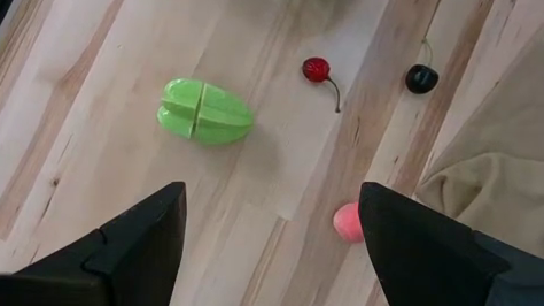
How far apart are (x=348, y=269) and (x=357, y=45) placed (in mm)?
199

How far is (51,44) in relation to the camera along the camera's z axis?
0.322 metres

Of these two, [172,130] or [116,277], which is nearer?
[116,277]

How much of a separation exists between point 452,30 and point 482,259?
0.330 meters

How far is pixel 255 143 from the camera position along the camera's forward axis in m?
0.330

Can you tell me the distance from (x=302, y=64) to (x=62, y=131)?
0.224 meters

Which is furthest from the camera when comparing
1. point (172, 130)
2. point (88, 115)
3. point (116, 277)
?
point (88, 115)

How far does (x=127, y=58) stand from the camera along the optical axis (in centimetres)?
32.5

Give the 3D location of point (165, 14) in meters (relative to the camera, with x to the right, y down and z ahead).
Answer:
(-0.097, -0.127, 0.328)

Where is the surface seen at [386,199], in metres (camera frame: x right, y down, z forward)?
(0.028, 0.012, 0.096)

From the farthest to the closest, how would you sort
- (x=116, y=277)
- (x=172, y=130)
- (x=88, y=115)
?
(x=88, y=115), (x=172, y=130), (x=116, y=277)

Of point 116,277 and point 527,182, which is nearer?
point 116,277

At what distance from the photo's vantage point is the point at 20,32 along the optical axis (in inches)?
12.61

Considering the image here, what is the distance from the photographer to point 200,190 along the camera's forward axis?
327 millimetres

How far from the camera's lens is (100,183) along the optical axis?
32.1cm

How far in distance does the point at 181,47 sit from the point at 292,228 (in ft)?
0.619

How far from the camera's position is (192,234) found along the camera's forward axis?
12.81 inches

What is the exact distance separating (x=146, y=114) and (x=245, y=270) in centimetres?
16.3

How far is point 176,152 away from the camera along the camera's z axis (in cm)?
32.6

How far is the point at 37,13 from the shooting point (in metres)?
0.322

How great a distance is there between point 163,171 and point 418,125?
9.07 inches

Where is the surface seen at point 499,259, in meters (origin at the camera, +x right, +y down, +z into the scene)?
(0.039, 0.018, 0.067)

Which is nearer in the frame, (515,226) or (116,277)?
(116,277)
